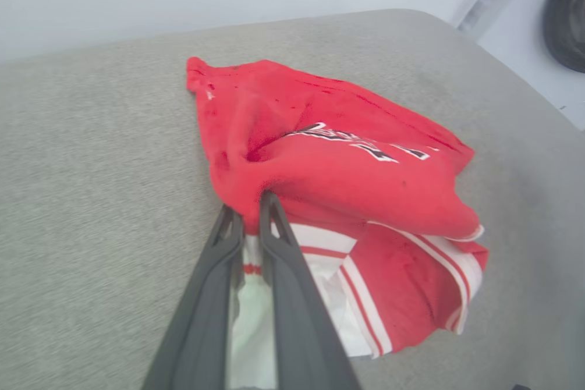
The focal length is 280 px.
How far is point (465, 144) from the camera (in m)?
0.328
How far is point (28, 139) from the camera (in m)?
0.238
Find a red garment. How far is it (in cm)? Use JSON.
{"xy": [309, 138], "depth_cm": 15.3}
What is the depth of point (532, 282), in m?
0.264
